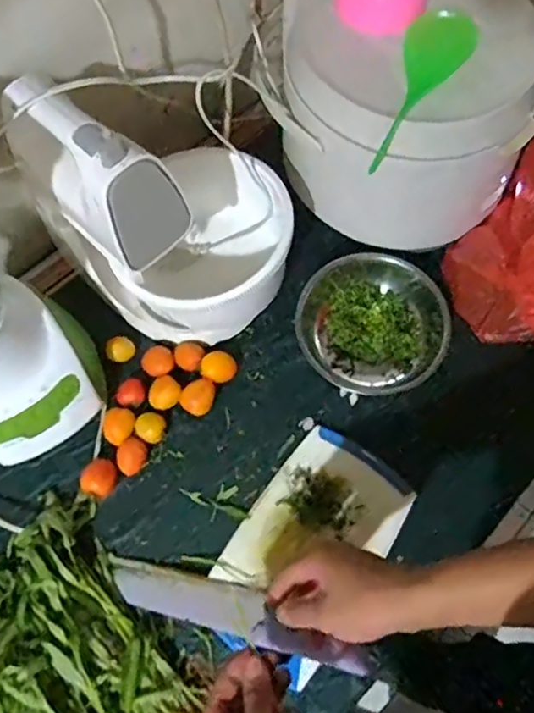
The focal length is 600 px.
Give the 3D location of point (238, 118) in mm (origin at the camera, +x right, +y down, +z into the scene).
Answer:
(-37, -304, 749)

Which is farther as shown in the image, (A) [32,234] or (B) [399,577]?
(A) [32,234]

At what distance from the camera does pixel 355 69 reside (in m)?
0.604

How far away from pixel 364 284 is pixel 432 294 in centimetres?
9.2

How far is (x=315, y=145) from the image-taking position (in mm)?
661

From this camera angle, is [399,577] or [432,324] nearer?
[399,577]

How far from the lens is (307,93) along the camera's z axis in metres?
0.627

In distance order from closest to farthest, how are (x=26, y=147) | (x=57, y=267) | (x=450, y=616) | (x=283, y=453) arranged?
(x=450, y=616) < (x=26, y=147) < (x=283, y=453) < (x=57, y=267)

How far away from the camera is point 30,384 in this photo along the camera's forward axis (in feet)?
2.169

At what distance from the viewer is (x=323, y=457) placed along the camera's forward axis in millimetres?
703

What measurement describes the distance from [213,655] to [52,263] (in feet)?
1.708

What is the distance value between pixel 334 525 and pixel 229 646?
0.158m

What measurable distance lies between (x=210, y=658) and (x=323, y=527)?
16.9 centimetres

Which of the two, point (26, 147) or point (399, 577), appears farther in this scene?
point (26, 147)

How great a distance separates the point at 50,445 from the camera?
2.303 feet

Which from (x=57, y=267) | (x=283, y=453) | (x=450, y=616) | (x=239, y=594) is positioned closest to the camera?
(x=450, y=616)

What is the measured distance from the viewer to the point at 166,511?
70.7cm

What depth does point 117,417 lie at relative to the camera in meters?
0.729

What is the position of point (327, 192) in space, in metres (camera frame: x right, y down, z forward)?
(0.073, -0.200, 0.716)

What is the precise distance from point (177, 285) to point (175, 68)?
287 mm

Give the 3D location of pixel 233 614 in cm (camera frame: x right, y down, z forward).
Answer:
(-3.3, 25.9, 64.5)

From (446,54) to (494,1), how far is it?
0.391ft

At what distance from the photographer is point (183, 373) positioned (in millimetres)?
770
